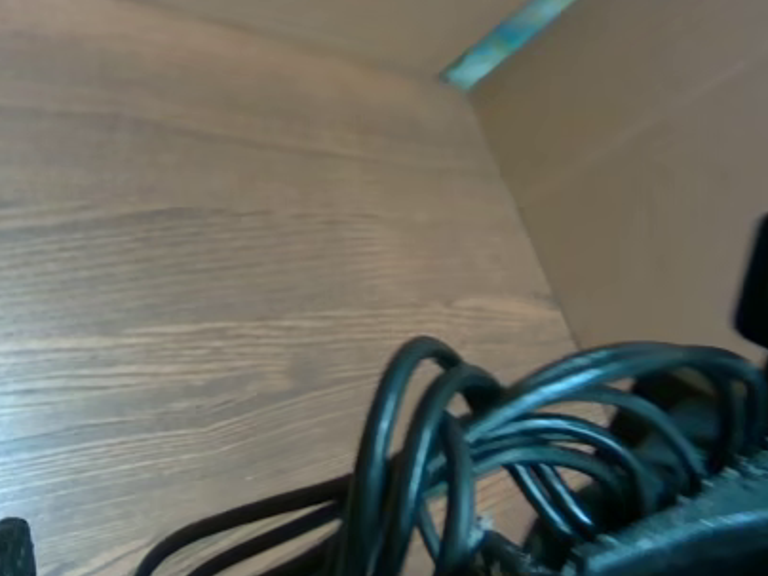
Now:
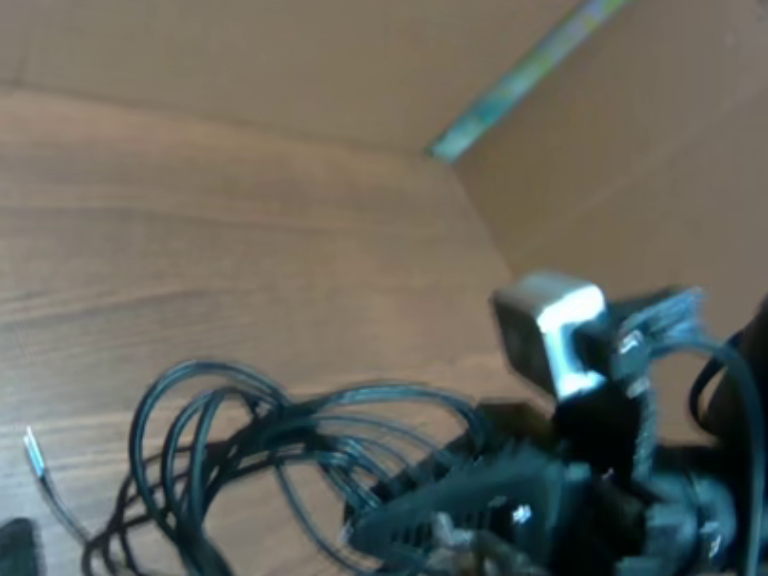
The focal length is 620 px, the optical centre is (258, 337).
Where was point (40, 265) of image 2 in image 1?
[14, 171]
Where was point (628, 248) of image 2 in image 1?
[645, 194]
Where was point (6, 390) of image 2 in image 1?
out of view
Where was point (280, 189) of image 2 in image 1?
[282, 105]
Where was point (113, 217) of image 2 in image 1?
[97, 123]
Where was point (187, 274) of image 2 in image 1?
[176, 192]
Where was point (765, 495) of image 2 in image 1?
moved
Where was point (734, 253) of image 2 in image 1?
[758, 207]
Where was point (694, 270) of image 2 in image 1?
[713, 222]
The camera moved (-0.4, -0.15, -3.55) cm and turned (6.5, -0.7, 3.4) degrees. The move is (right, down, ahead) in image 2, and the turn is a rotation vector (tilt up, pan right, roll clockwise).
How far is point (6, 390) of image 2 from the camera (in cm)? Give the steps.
Match in image 1: out of view, so can't triangulate
Depth by eye ≈ 48.4 cm
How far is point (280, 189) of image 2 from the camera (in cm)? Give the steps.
Match in image 1: (282, 105)
Lens distortion: small
With the camera's turn undone = (282, 105) rotated by (-6.5, 0.7, -3.4) degrees = (277, 181)
Disparity in y = 181 - 189 = -8 px, too small to triangulate
Depth by eye ≈ 79.3 cm
